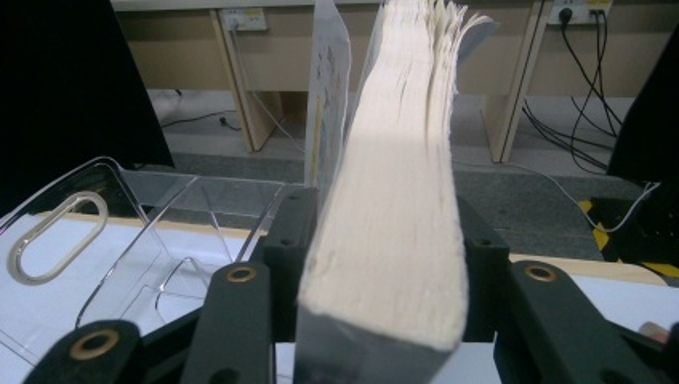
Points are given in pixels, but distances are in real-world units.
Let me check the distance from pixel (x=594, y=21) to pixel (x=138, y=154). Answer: 5.8 ft.
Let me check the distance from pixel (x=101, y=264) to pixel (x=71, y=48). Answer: 3.8 ft.
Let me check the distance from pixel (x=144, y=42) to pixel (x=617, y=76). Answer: 6.2 ft.
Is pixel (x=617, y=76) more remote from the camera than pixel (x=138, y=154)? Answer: No.
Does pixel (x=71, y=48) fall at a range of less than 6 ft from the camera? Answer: Yes.
